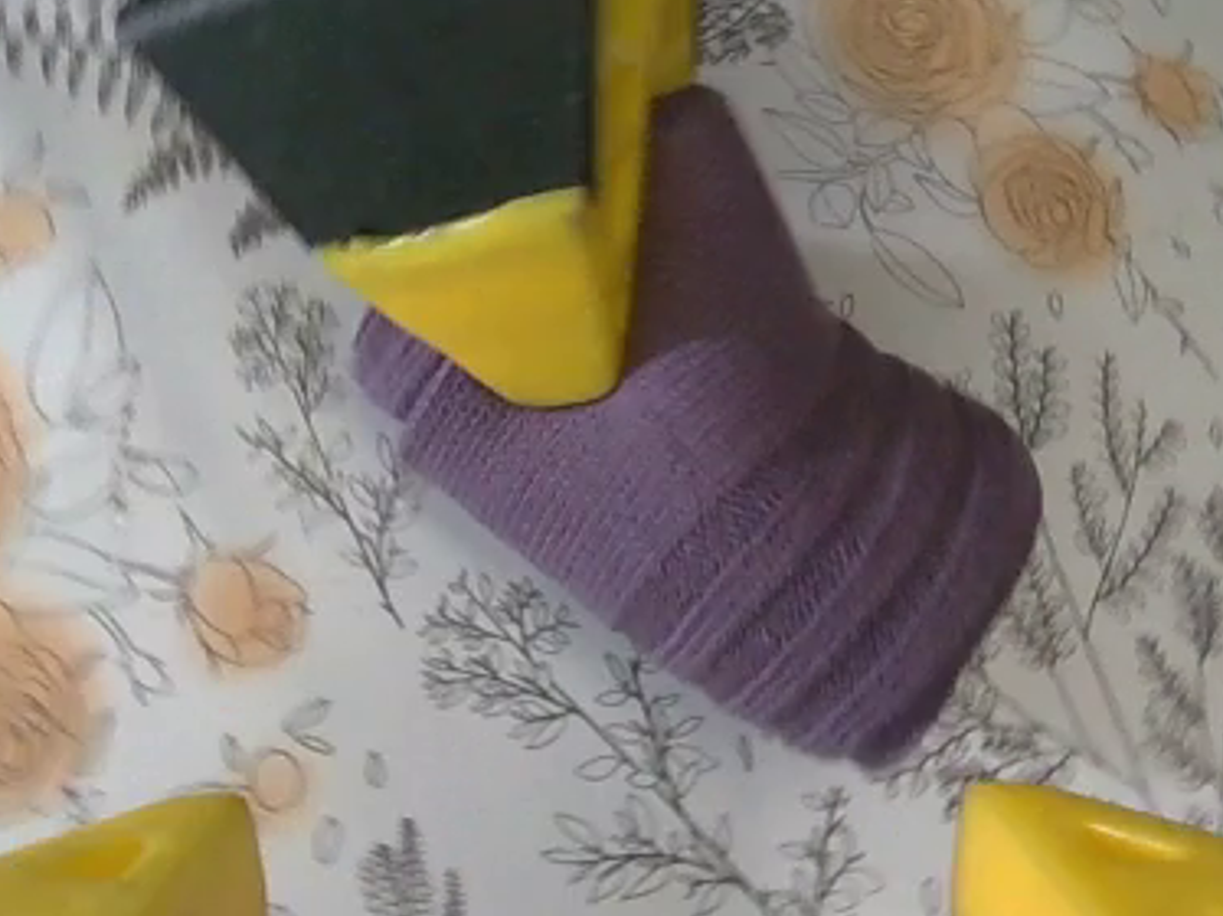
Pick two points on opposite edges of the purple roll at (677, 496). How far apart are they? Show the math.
Real span: about 5.2 cm
Edge pixels: (570, 590), (861, 337)
Span in the image = sqrt((861 - 570)^2 + (590 - 337)^2) = 386 px
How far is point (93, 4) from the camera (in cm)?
21.9
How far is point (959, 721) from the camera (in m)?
0.213
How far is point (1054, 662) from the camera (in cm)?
21.8
